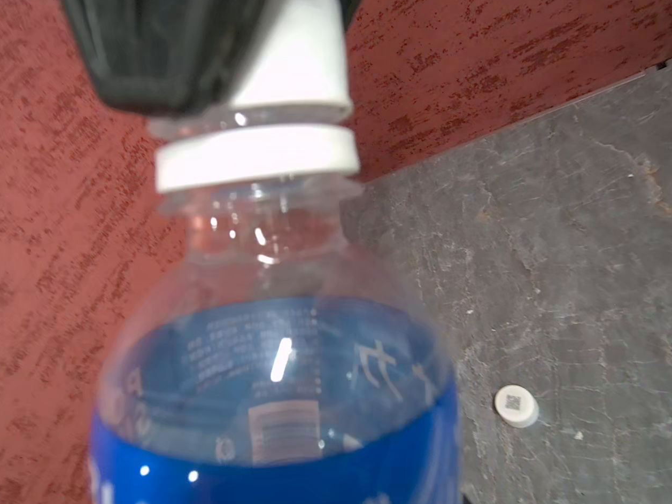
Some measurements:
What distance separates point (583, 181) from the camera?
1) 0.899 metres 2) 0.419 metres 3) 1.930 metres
2
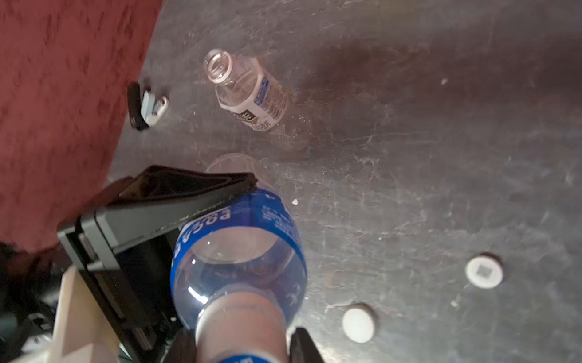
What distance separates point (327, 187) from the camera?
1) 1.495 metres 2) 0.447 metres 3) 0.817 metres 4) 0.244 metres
2
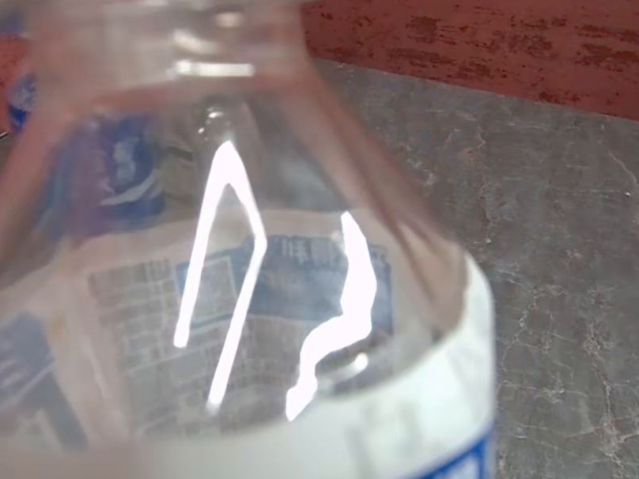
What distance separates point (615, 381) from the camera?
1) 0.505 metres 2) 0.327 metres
2
